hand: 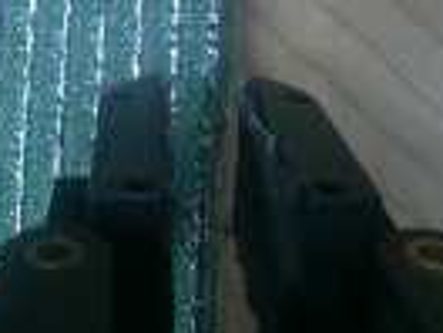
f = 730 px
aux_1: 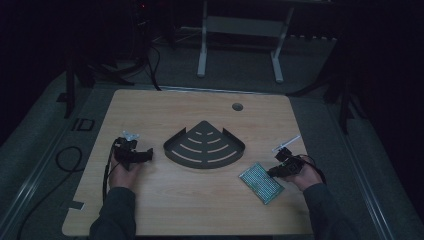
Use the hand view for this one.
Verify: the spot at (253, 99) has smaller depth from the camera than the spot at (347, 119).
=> Yes
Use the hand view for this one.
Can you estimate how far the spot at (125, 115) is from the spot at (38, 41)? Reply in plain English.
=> About 3.3 centimetres, straight-line.
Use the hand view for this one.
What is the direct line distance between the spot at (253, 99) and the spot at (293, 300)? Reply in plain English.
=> ~3.0 centimetres
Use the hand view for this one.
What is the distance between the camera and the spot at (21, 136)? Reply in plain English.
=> 11.7 centimetres, roughly.
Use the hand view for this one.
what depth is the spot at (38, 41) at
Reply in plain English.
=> It's about 11.6 centimetres away.
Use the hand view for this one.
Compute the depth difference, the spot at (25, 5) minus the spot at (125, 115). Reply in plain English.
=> About 2.4 centimetres further away.
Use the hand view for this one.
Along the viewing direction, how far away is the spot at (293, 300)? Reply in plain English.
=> About 7.9 centimetres.
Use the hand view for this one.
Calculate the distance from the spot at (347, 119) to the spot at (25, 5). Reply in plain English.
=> Looks like 6.0 centimetres.
